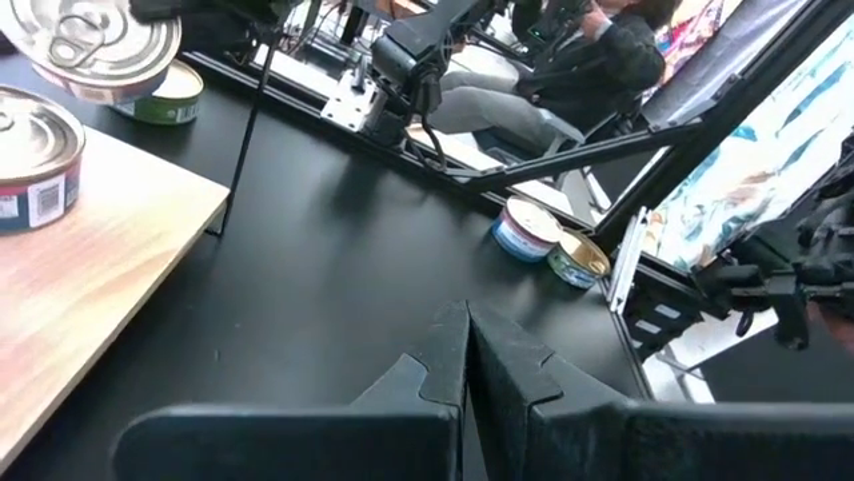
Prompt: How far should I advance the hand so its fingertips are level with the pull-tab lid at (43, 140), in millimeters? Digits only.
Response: 146

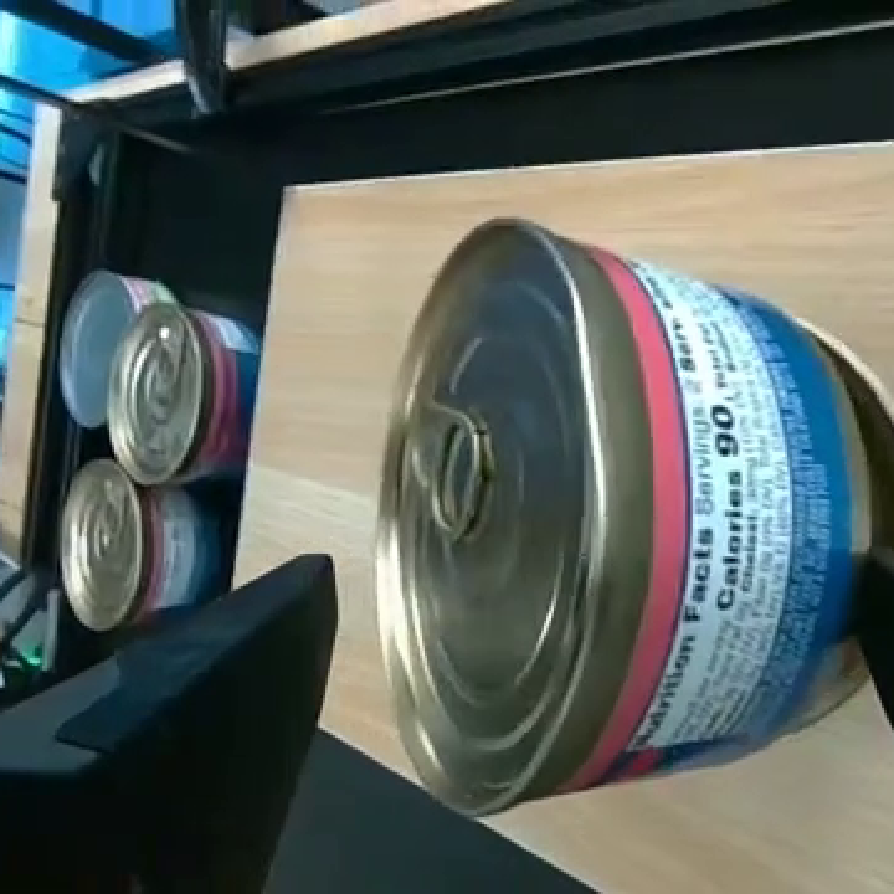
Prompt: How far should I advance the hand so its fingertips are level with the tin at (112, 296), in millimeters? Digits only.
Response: 333

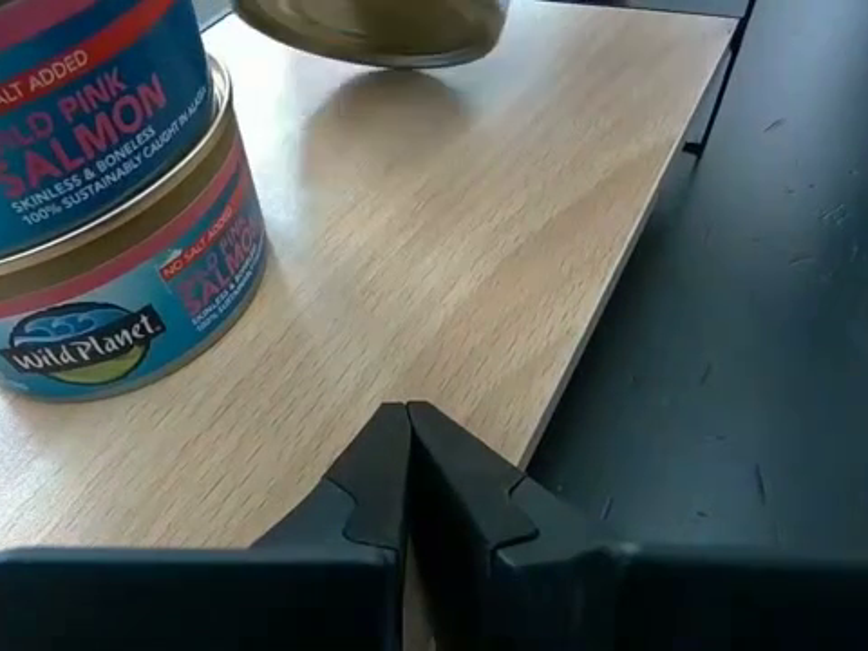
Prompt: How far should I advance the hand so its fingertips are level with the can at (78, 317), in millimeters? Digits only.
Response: 35

